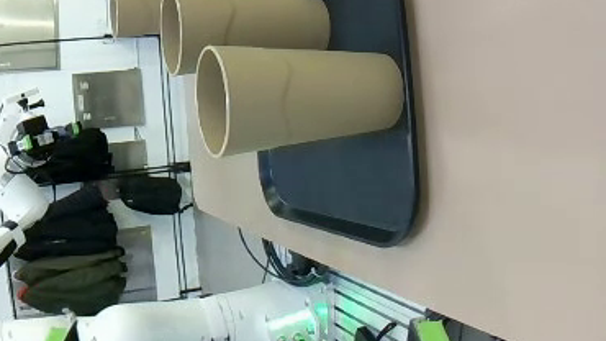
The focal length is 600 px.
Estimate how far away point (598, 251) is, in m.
0.302
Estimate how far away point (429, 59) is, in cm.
44.3
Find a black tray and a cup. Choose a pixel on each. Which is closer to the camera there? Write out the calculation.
Black tray: pixel (351, 186), depth ≈ 58.4 cm
Cup: pixel (264, 99), depth ≈ 42.8 cm
Comparison: 42.8 < 58.4
Closer: cup
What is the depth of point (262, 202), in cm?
82.2
